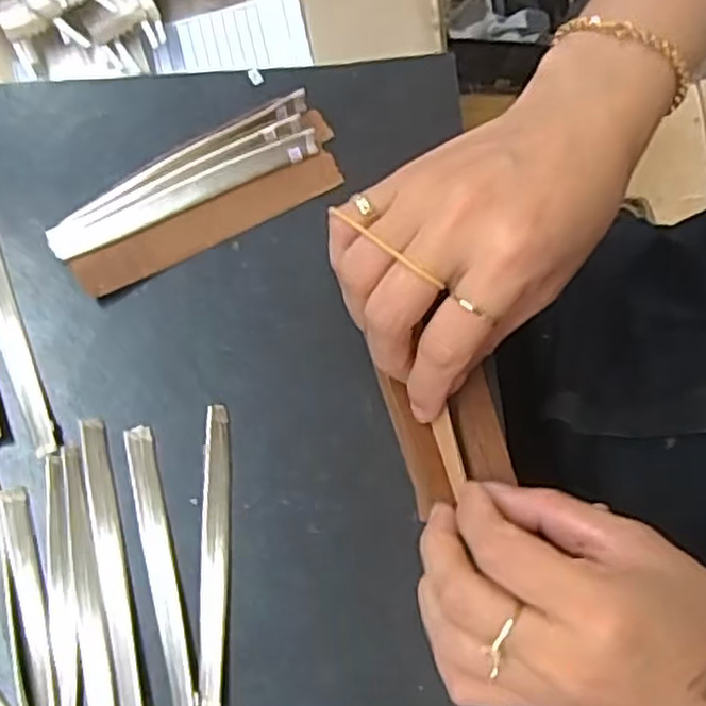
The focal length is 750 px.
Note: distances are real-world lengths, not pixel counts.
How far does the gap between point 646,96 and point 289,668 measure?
0.855 ft

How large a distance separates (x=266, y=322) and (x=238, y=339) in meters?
0.01

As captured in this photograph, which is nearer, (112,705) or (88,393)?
(112,705)

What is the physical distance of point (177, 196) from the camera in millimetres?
331

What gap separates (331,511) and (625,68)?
20.6 centimetres

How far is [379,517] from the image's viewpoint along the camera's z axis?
1.016ft

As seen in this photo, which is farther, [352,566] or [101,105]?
[101,105]

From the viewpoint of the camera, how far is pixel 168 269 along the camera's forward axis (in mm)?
329

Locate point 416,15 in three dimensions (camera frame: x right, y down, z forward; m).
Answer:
(0.031, -0.173, 0.407)

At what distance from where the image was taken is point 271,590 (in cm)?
29.8

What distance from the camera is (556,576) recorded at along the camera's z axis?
0.24 meters

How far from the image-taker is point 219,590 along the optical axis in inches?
11.59

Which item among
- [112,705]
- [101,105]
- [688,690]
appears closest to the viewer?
[688,690]

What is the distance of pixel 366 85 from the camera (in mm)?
361

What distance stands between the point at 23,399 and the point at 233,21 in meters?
0.22

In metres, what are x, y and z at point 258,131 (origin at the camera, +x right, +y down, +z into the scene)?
(-0.042, -0.097, 0.338)

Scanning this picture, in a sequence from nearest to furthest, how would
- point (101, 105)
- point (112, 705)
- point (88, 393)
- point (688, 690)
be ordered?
point (688, 690) < point (112, 705) < point (88, 393) < point (101, 105)

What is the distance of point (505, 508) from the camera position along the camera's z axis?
288mm

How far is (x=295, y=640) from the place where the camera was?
11.55 inches

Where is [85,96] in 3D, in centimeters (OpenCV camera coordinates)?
(-12.5, -11.8, 35.0)

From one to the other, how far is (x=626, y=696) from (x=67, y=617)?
20.8 centimetres

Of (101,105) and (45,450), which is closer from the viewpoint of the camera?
(45,450)

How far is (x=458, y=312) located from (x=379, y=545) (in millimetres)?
105
